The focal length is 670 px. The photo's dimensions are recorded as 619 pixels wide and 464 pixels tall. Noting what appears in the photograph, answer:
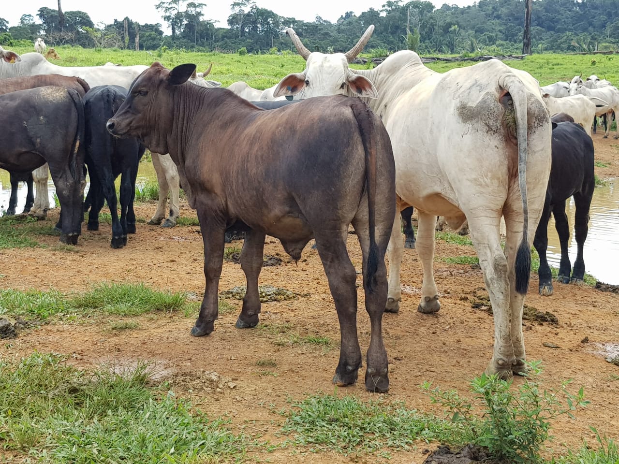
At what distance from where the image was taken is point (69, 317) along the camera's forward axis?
5.48m

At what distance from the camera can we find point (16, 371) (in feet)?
13.3

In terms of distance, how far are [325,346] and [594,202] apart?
10014 millimetres

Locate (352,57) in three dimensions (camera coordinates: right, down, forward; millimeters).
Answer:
(478, -1930, 7441)

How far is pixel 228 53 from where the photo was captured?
162ft

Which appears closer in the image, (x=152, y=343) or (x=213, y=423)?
(x=213, y=423)

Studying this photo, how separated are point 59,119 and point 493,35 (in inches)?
2630

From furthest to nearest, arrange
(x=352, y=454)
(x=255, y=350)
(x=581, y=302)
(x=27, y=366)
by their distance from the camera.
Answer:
(x=581, y=302), (x=255, y=350), (x=27, y=366), (x=352, y=454)

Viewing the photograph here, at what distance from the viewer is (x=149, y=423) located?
11.6 feet

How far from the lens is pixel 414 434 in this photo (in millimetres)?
3654

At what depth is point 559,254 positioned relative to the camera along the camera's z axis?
370 inches

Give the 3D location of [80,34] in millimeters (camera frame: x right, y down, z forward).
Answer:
(-20442, -17642, 60062)

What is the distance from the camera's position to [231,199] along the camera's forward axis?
16.0ft

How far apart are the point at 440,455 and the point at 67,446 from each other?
1840mm

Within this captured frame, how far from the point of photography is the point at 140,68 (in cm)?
1327

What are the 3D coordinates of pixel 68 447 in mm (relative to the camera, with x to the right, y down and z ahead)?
(-1177, 1055, 3293)

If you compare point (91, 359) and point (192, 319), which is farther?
point (192, 319)

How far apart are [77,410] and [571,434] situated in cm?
275

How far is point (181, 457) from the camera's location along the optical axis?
10.6 feet

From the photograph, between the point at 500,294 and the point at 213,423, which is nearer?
the point at 213,423

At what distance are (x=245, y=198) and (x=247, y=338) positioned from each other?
122 cm

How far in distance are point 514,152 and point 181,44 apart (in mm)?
59791

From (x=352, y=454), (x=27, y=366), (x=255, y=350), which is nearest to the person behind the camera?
(x=352, y=454)
